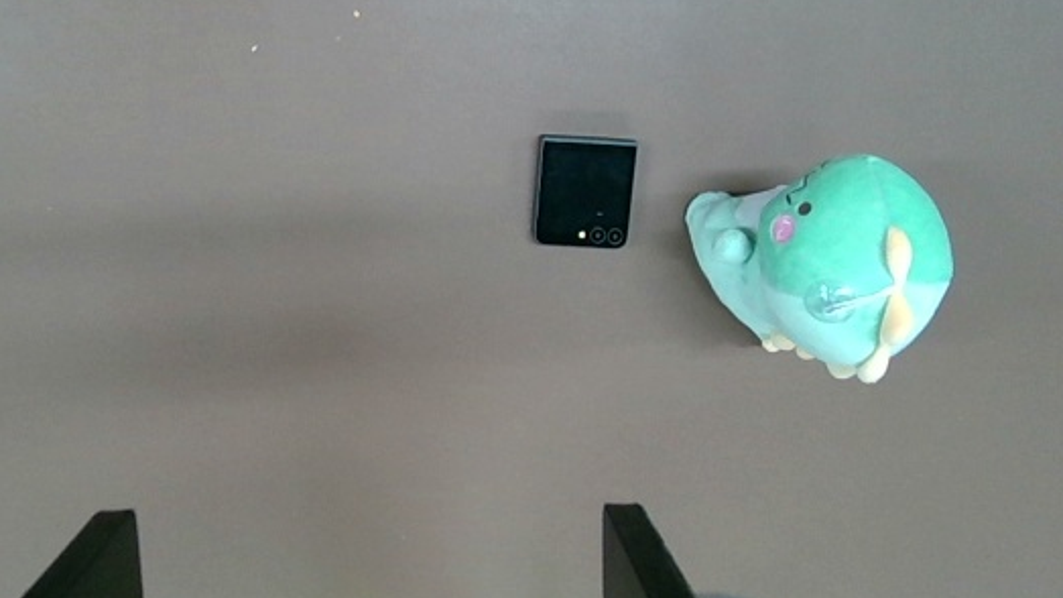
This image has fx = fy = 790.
I need the width of the glossy black rectangular phone.
A) 15.6 centimeters
B) 3.4 centimeters
C) 1.6 centimeters
D) 7.3 centimeters
D
How far away does the glossy black rectangular phone sit from the point where this was shot?
A) 90.9 centimeters
B) 59.6 centimeters
B
